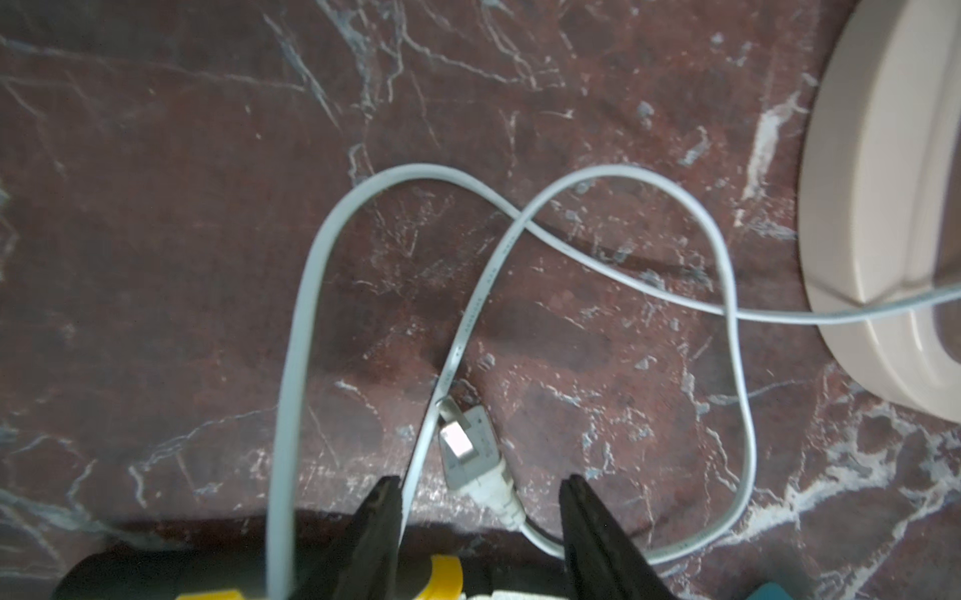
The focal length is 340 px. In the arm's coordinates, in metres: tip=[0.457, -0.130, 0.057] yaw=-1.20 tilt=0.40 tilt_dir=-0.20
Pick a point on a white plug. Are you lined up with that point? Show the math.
White plug: pixel (478, 476)
Spot straight below the gripper: (472, 465)
Error right in the picture: about 0.002 m
Error up in the picture: about -0.003 m
Picture right, in the arm's axes = (cos(yaw), sin(yaw)) = (cos(-1.20), sin(-1.20)) = (0.362, -0.932)
Picture up, in the arm's axes = (-sin(yaw), cos(yaw)) = (0.932, 0.362)
Move = error right * picture right + error up * picture up = 0.002 * (0.362, -0.932) + (-0.003) * (0.932, 0.362) = (-0.002, -0.003) m
Goal = tip + move = (0.457, -0.130) + (-0.002, -0.003) = (0.455, -0.133) m
Length of the move = sqrt((-0.002)^2 + (-0.003)^2) = 0.004 m
Lined up (within 0.02 m)? 0.004 < 0.02, so yes
